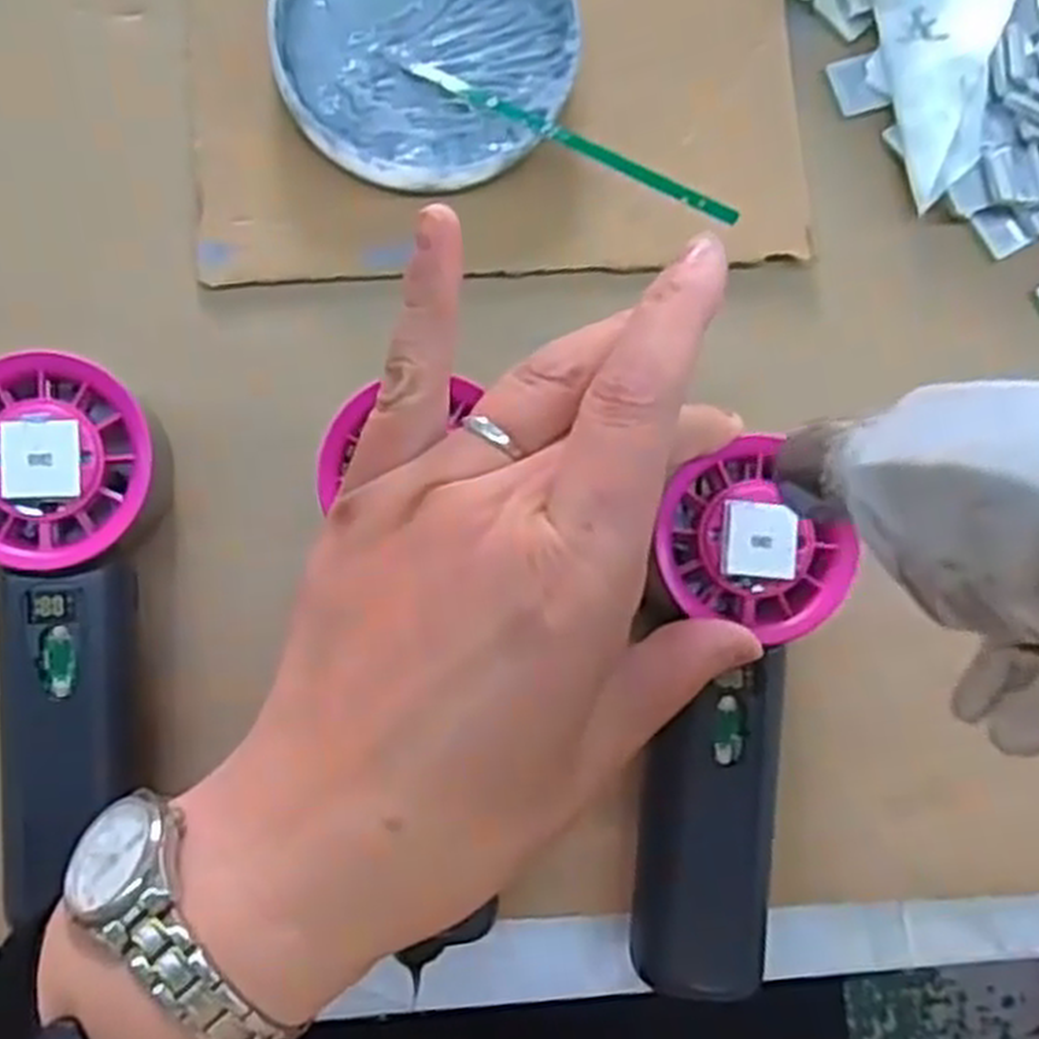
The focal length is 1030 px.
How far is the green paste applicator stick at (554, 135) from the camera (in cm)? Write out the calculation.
Edge pixels: (399, 60), (739, 220)
True size ≈ 12.0 cm
Size in pixels = sqrt((739 - 399)^2 + (220 - 60)^2) = 376 px
Distance from the camera = focal length * true size / size in pixels = 1030 * 12.0 / 376 = 32.9 cm
